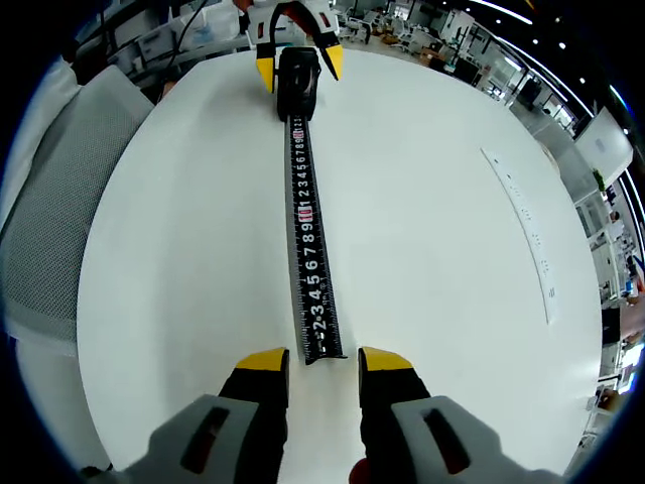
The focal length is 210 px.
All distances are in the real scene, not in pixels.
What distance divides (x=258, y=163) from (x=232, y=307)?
0.14m

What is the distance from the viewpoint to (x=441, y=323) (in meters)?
0.15

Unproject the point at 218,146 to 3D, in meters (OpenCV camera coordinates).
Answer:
(-0.121, -0.115, 0.201)

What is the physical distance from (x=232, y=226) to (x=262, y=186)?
4.7 cm

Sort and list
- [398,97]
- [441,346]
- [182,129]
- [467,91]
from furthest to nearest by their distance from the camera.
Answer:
1. [467,91]
2. [398,97]
3. [182,129]
4. [441,346]

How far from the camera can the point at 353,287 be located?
158 millimetres

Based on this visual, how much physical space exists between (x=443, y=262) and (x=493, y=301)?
77 millimetres

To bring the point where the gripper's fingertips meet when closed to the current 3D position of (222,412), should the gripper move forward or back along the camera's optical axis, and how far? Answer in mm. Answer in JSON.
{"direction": "back", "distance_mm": 77}

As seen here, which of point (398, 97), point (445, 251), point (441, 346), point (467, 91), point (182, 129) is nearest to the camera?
point (441, 346)

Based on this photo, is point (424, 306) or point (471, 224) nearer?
point (424, 306)

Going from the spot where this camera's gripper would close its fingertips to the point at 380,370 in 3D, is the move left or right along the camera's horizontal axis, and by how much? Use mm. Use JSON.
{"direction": "right", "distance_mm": 20}

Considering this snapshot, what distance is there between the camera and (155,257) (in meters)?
0.15

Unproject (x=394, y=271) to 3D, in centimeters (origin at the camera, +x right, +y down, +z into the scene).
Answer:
(5.6, 1.9, 16.6)

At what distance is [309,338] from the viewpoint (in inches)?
4.70

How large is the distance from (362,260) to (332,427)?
5.26 inches

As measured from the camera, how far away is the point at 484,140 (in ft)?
0.94

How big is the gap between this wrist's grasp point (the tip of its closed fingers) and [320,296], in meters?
0.03

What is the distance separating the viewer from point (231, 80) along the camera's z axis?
0.903 ft

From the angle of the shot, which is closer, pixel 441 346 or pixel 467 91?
pixel 441 346

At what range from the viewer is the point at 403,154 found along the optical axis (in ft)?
0.73

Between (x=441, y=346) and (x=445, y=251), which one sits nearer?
(x=441, y=346)

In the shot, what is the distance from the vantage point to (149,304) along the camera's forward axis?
13.2 centimetres

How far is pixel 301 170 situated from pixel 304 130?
0.06m

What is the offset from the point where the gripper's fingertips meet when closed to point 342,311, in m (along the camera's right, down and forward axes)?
(0.008, -0.016, 0.025)

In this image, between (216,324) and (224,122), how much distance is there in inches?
9.42

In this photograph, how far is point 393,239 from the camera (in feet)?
0.58

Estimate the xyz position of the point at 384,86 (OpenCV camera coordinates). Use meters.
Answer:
(0.110, -0.301, 0.302)
